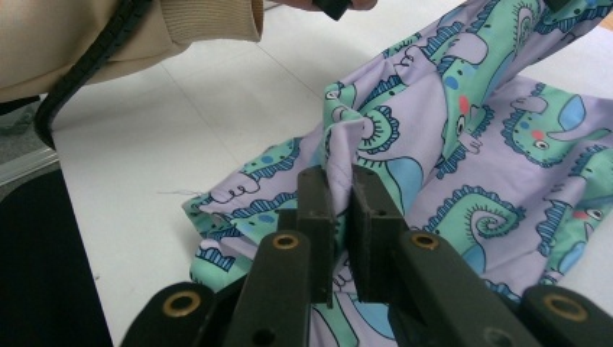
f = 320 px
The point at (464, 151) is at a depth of 21.9 cm.
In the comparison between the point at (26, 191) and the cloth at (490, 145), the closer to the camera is the cloth at (490, 145).
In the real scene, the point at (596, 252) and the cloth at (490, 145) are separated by 8.6 cm, point to point.
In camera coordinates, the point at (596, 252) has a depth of 18.3 cm.
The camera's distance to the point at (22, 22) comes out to 18.5 cm.
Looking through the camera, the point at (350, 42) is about 32.4 cm away.
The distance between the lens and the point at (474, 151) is 21.8 cm.
